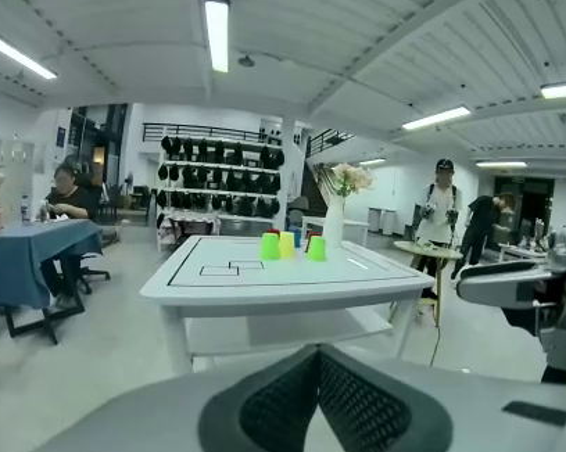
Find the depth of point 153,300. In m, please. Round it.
0.4 meters.
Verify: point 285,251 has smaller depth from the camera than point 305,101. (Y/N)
Y.
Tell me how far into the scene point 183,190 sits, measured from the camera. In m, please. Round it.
3.2 meters.
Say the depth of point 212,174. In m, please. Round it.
3.3 meters.
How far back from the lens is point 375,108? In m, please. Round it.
3.4 meters.
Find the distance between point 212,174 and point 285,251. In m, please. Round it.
3.0 meters.
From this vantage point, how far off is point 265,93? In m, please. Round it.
3.6 meters.
